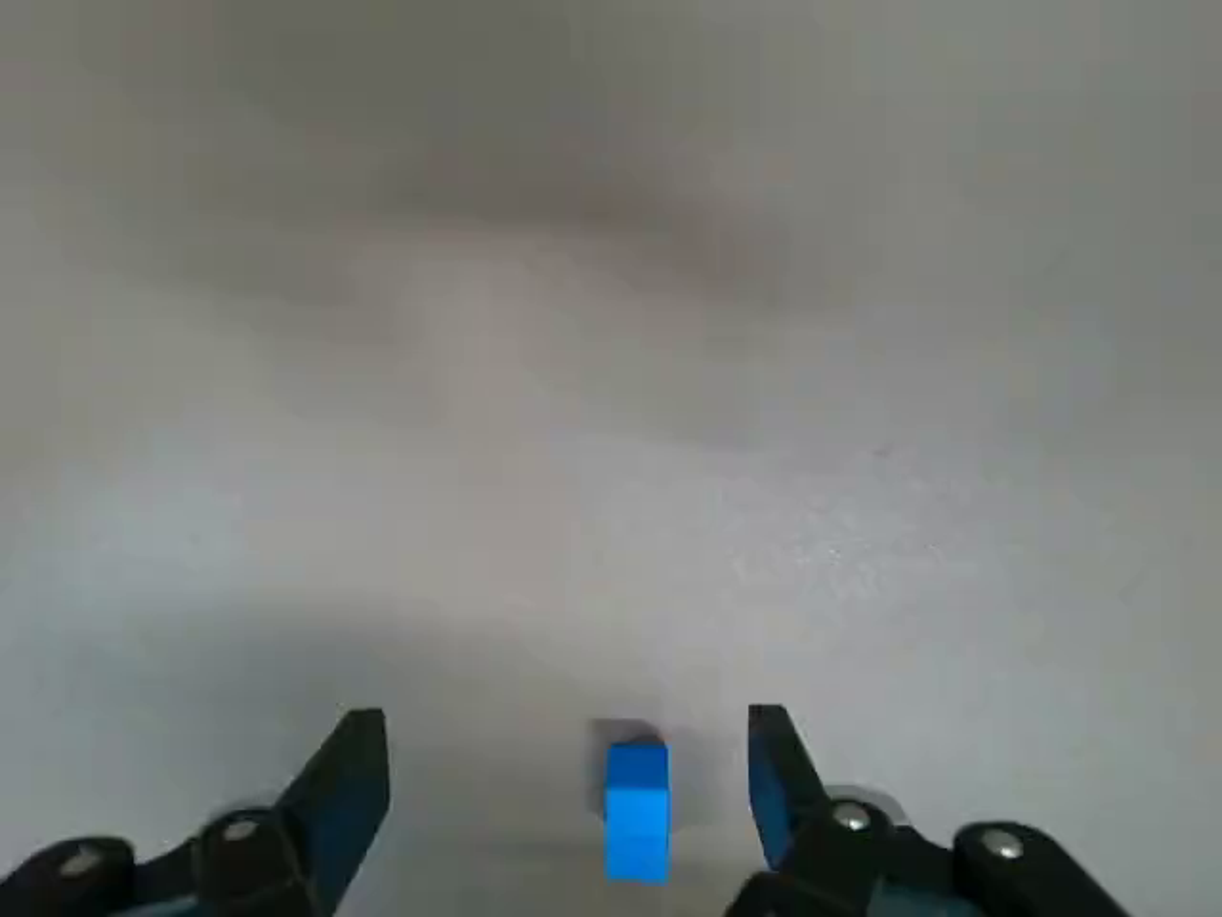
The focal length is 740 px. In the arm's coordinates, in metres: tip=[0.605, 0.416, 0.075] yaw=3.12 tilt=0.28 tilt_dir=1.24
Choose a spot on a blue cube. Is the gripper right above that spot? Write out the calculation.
Blue cube: pixel (634, 803)
Going straight down, the gripper lands at: (604, 563)
Gap right in the picture ≈ 0.011 m
Gap up in the picture ≈ -0.070 m
Picture right, in the arm's axes = (cos(yaw), sin(yaw)) = (cos(3.12), sin(3.12)) = (-1.000, 0.022)
Picture up, in the arm's axes = (-sin(yaw), cos(yaw)) = (-0.022, -1.000)
Move = gap right × picture right + gap up × picture up = 0.011 × (-1.000, 0.022) + (-0.070) × (-0.022, -1.000) = (-0.009, 0.070) m
New position = tip + move = (0.605, 0.416) + (-0.009, 0.070) = (0.596, 0.486) m
Length of the move = √((-0.009)² + 0.070²) = 0.071 m
Lined up (within 0.02 m)? 0.071 ≥ 0.02, so no
